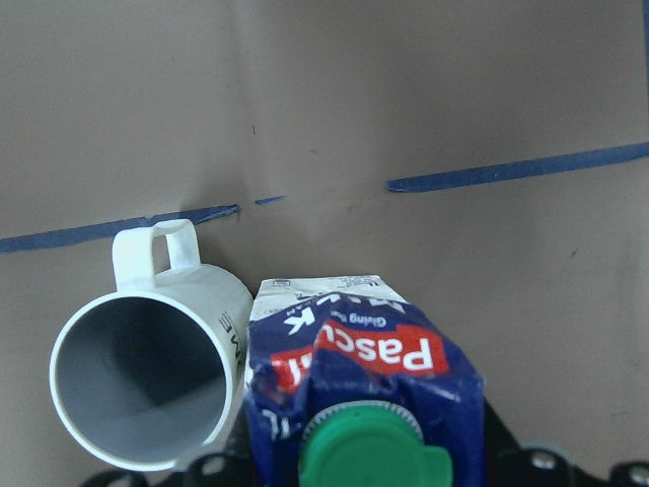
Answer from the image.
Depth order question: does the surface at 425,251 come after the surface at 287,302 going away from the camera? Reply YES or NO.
YES.
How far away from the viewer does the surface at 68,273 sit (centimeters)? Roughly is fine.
Approximately 30 cm.
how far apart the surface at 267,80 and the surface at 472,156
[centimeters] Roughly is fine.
Approximately 13 cm.
